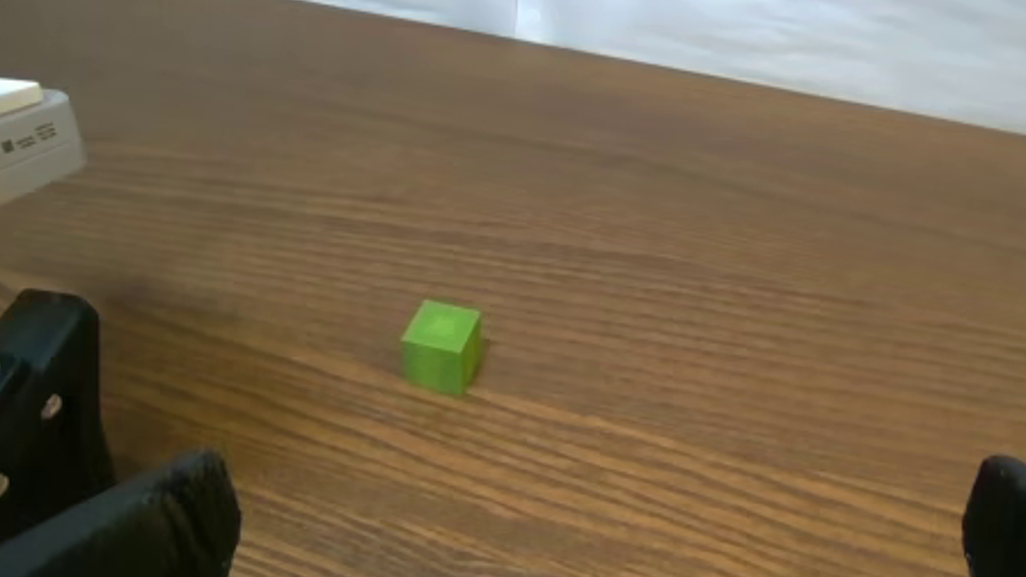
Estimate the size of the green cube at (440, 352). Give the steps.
True size ≈ 3.8 cm
Endpoints: (433, 389), (450, 304)
Apparent size = √((450 − 433)² + (389 − 304)²) = 87 px
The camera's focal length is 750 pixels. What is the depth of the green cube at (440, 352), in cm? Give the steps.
Depth = focal length × true size ÷ apparent size = 750 × 3.8 ÷ 87 = 32.8 cm
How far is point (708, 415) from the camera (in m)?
0.331
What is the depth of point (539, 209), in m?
0.446
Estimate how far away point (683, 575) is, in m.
0.267
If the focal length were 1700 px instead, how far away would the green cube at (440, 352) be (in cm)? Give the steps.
Depth = focal length × true size ÷ apparent size = 1700 × 3.8 ÷ 87 = 74.3 cm
